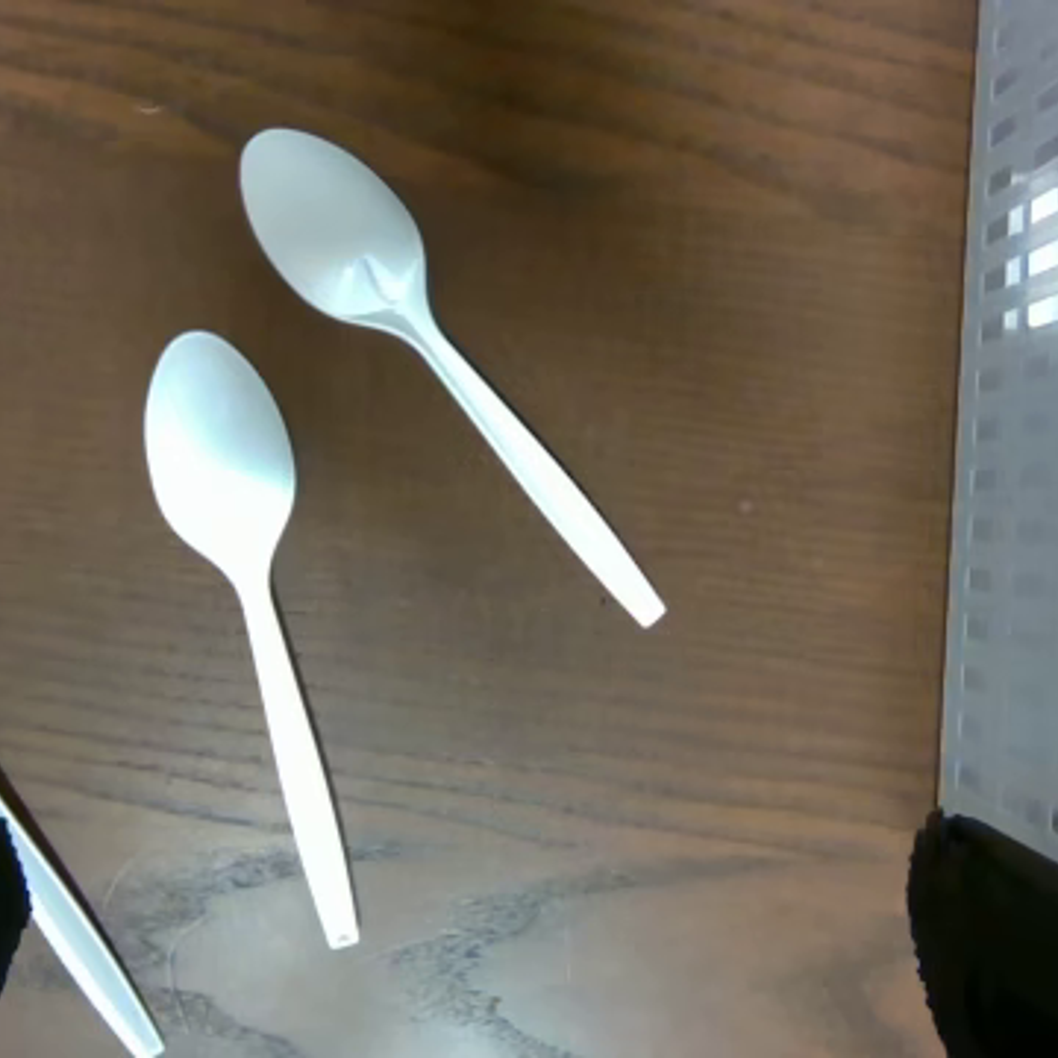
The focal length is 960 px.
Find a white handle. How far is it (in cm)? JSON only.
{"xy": [286, 718], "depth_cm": 25.6}
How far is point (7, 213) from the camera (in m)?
0.248
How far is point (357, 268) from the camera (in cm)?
25.3
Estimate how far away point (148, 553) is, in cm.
25.2
